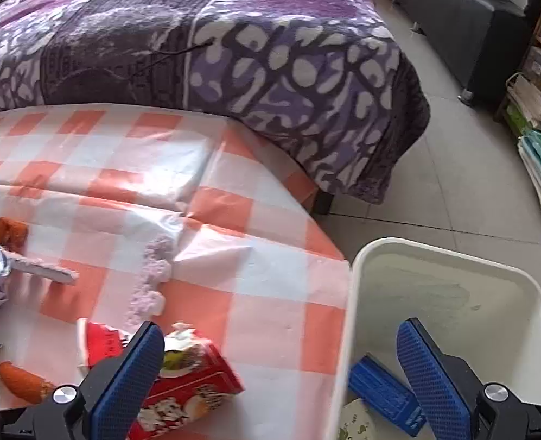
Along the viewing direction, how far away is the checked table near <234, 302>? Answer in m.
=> 0.252 m
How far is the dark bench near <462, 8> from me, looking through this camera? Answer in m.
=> 0.869 m
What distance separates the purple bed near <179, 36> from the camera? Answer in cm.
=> 38.8 cm
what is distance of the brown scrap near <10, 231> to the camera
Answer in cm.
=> 25.6 cm
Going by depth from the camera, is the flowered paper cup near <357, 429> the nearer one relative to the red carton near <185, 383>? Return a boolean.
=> false
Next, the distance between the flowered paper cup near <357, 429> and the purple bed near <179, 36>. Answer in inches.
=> 22.9 in
